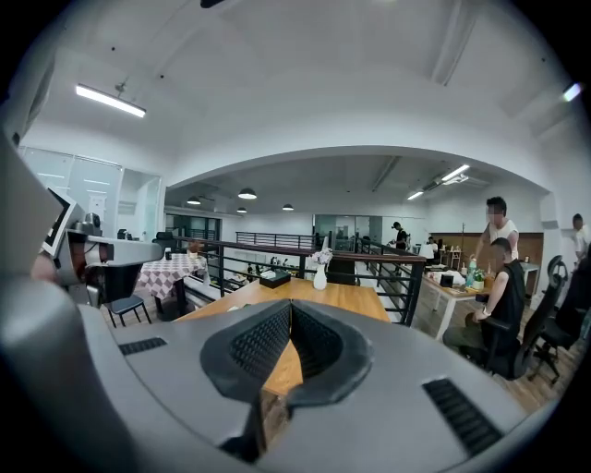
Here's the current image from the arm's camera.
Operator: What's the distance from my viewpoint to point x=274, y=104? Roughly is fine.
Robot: I'd say 1.6 metres.
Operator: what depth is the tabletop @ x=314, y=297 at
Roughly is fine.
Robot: Maybe 0.9 metres.
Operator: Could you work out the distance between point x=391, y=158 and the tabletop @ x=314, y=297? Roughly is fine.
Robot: Best guess: 4.4 metres.
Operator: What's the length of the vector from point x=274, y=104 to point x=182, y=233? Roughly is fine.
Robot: approx 7.1 metres
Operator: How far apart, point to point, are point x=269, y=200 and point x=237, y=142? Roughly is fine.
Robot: My estimate is 5.5 metres.
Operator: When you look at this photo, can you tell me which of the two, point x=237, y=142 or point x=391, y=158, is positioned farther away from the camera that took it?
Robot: That's point x=391, y=158.
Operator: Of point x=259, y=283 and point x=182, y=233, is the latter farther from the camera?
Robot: Yes
